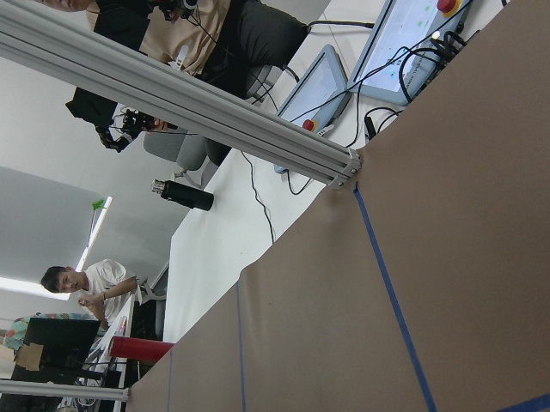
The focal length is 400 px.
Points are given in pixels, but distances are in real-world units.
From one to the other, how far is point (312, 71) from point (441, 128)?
0.596m

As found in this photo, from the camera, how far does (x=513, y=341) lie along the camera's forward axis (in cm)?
36.7

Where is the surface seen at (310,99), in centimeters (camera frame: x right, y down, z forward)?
(8.8, -26.6, 100.7)

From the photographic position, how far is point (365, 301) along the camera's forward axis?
0.541 meters

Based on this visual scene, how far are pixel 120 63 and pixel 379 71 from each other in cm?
51.5

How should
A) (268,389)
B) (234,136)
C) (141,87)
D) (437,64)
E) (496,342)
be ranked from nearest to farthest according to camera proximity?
(496,342), (141,87), (234,136), (437,64), (268,389)

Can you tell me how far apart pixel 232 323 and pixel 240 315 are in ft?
0.119

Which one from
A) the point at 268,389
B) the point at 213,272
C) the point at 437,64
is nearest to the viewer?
the point at 437,64

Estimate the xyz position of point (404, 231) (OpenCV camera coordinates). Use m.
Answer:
(0.167, 0.035, 0.518)

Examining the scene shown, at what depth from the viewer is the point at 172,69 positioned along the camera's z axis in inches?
19.31

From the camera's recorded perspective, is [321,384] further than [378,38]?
No

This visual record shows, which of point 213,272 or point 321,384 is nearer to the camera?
point 321,384

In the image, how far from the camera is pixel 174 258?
170.3 cm

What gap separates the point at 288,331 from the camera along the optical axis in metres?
0.674

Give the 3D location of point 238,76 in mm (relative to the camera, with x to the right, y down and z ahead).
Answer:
(-151, -515, 1597)

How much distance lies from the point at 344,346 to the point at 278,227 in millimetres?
498

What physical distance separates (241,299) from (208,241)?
60.0 cm

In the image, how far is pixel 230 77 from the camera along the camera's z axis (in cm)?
159.3

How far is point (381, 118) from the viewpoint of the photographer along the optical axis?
2.543ft

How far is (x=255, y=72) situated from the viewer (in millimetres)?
1590

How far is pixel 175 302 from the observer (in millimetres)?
1532

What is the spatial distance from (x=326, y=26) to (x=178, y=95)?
760 mm
